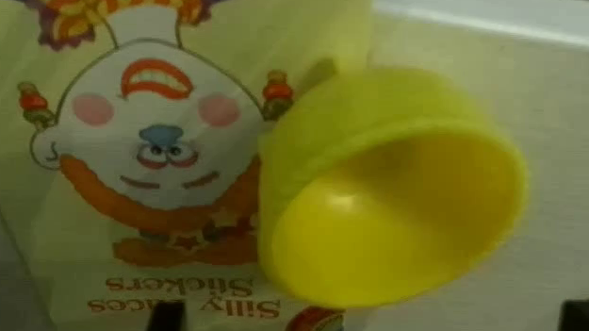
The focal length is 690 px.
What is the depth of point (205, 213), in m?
0.198
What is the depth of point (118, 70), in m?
0.160
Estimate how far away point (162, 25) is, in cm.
14.9
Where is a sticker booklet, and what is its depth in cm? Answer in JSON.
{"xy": [148, 124], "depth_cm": 17.2}
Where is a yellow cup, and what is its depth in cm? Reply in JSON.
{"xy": [393, 195], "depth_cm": 17.1}
